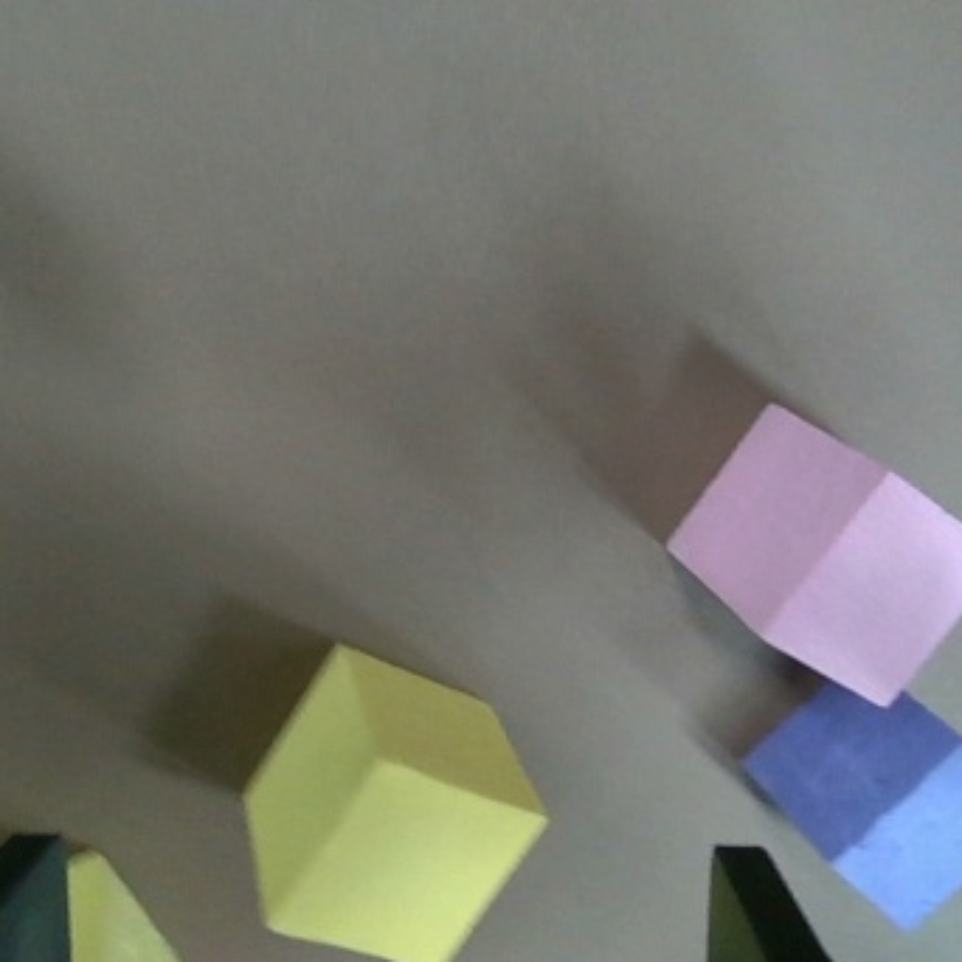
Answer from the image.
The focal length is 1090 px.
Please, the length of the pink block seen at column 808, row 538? Approximately 8 cm.
